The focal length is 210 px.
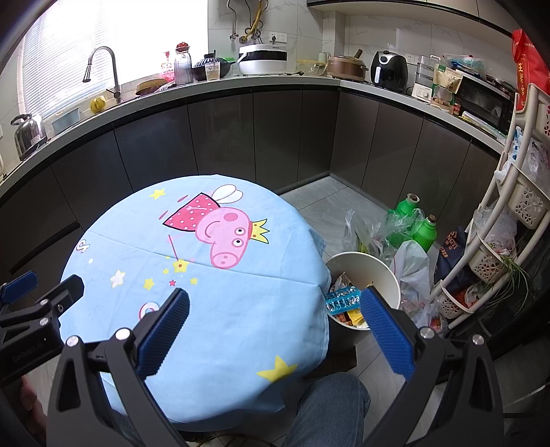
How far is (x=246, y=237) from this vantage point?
1.262ft

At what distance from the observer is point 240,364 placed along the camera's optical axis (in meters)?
0.22

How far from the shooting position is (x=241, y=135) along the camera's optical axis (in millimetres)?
1018

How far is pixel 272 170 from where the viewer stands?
50.90 inches

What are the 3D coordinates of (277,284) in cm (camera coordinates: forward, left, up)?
(31.1, -0.2, -8.4)

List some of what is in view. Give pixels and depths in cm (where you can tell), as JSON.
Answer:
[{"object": "cluttered worktop", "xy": [262, 80], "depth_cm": 87.8}, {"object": "white paper bucket", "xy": [385, 275], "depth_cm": 44.6}, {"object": "round table", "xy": [193, 309]}, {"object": "white basket rack", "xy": [498, 219]}, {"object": "crushed clear-blue plastic bottle", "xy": [343, 299]}]

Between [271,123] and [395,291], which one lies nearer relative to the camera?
[395,291]

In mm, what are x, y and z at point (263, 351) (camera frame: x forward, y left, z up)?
(235, 16, -155)

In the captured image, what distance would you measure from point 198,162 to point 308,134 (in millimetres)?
743

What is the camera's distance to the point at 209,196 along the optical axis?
0.48 metres

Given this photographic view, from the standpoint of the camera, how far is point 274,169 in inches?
51.08

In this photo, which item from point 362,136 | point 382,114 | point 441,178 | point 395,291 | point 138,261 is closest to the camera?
point 138,261

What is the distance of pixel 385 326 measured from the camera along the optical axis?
0.08 metres

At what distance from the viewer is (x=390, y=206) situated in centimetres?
131.3

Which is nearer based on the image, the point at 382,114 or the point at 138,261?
the point at 138,261

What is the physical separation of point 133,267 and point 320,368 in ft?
1.76

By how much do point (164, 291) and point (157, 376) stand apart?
140 mm

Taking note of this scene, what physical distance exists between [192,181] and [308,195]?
3.492 feet
